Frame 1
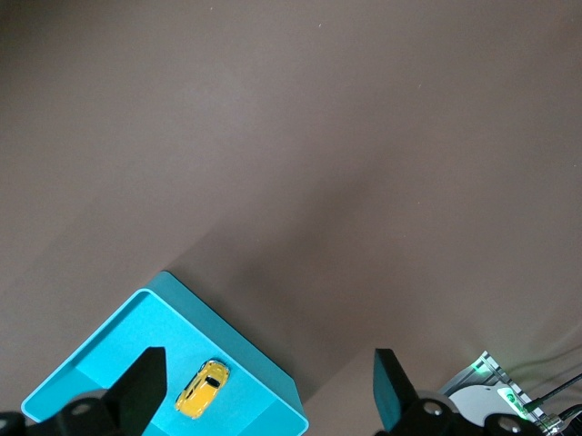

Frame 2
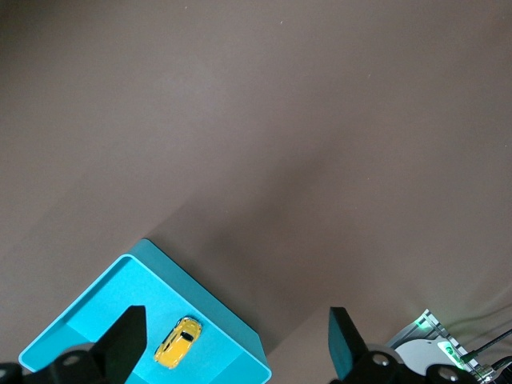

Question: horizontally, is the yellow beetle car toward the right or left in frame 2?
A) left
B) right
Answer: A

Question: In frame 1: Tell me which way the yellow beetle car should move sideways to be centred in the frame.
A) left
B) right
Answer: B

